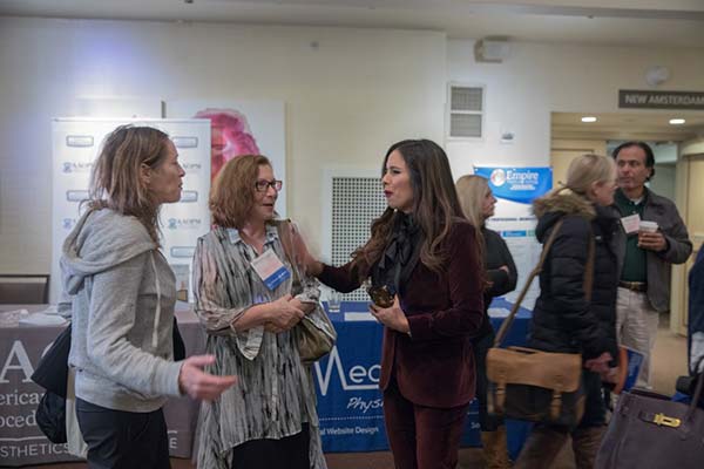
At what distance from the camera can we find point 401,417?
5.76ft

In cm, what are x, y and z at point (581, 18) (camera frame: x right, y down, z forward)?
(185, -175, 437)

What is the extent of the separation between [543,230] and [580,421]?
0.71 metres

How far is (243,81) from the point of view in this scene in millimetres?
4637

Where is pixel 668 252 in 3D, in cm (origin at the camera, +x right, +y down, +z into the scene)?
(172, 10, 294)

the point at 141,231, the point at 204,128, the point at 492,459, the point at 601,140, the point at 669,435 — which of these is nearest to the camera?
the point at 141,231

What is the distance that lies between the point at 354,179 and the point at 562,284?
2.99 meters

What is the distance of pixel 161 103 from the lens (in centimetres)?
455

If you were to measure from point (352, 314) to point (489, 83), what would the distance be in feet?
9.95

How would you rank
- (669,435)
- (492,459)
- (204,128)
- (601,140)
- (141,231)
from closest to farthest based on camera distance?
(141,231) < (669,435) < (492,459) < (204,128) < (601,140)

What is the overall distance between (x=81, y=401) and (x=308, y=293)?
71cm

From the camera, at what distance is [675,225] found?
10.0ft

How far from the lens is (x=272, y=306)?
160 centimetres

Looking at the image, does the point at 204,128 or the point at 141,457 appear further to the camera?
the point at 204,128

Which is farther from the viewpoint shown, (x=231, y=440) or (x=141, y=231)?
(x=231, y=440)

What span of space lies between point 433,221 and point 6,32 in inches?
178

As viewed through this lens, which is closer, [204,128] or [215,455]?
[215,455]

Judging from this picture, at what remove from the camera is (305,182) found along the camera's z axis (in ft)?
15.5

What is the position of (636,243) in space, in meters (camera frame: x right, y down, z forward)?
(1.59, 0.05, 3.02)

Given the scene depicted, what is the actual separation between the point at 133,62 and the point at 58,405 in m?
3.79

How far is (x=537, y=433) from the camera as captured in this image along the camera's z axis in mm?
2076

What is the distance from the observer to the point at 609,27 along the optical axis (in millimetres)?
4609

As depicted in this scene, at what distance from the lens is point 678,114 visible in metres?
5.30
